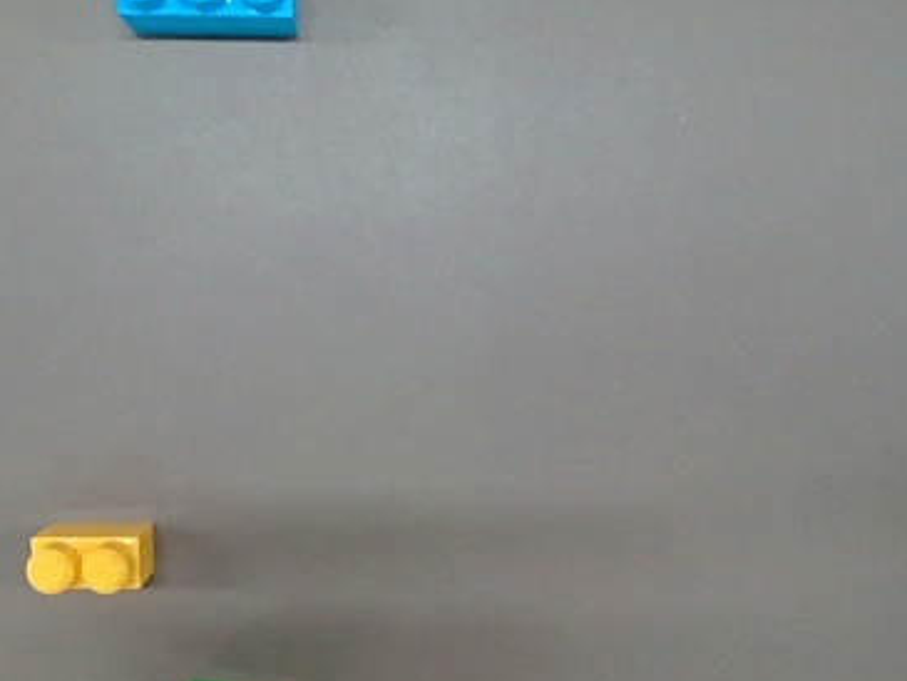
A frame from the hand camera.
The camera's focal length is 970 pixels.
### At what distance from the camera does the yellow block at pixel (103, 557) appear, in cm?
~53.0cm.

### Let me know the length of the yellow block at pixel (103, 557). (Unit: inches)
~2.7in.

